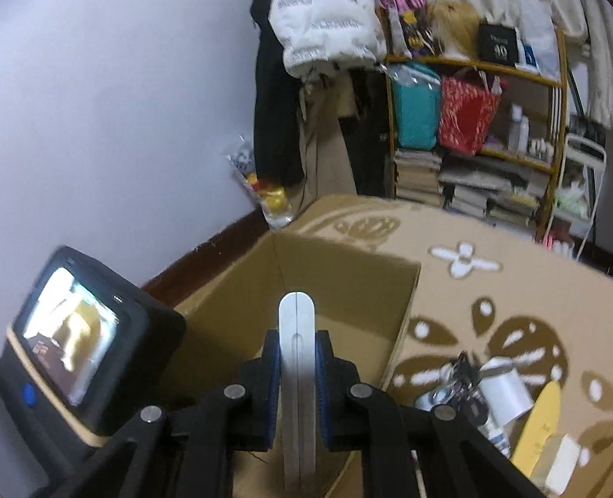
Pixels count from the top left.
**How much distance separates the camera from the flat white remote @ column 297, row 373? Give it in metres.**
0.104

**How much distance separates the camera from the point at column 469, row 379? Give it in metres.**
0.194

**How much distance separates the camera from the white charger @ column 506, row 392? Give it in metres.**
0.164

**How much distance separates the camera from the point at column 447, row 165? Give it in metres.**
0.977

